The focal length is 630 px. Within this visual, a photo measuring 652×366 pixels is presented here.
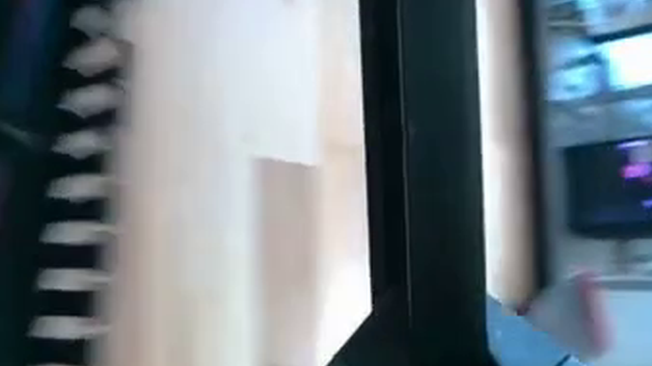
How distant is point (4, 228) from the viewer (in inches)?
8.04

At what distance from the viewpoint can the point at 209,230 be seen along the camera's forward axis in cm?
26.7

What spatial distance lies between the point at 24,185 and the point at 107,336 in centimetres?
5.9

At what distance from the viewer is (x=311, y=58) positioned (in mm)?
330

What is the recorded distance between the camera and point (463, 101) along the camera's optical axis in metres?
0.073

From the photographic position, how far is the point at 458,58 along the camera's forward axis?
0.073 meters

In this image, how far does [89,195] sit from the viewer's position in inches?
8.93

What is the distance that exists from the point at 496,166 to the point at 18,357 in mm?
384

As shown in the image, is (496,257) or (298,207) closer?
(298,207)

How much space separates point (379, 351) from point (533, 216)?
49.5 centimetres

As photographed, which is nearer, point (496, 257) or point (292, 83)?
point (292, 83)

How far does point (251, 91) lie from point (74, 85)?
86 millimetres

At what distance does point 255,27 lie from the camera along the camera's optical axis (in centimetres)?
30.0

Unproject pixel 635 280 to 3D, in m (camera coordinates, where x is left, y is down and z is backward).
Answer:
(-1.703, 0.534, -3.272)

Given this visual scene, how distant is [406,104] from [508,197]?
0.465 meters

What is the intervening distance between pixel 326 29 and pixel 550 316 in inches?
12.11

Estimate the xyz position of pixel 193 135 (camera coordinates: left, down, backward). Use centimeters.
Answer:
(5.4, -1.9, -26.5)

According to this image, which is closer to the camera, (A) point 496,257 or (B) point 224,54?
(B) point 224,54

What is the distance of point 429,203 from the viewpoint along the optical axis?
0.240 ft

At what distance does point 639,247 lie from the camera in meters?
3.264

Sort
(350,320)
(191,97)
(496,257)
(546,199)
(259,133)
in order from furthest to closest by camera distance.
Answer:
(546,199)
(496,257)
(350,320)
(259,133)
(191,97)

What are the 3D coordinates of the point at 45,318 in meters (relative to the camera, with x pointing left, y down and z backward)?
(0.091, 0.045, -0.210)

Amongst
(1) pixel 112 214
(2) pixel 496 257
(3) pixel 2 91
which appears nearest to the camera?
(3) pixel 2 91
